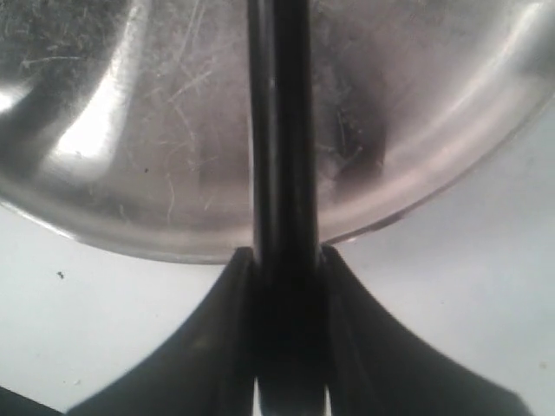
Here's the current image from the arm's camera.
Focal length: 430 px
Which one is closer to the lens, the black knife @ (281, 147) or the plate @ (131, 131), in this image? Answer in JSON. Answer: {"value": "black knife"}
How far off is point (184, 277) from the black knife @ (281, 147) in meters? Answer in JSON. Answer: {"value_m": 0.096}
So how far away from us is point (257, 358) in this picture in meters? Answer in JSON. Answer: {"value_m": 0.102}
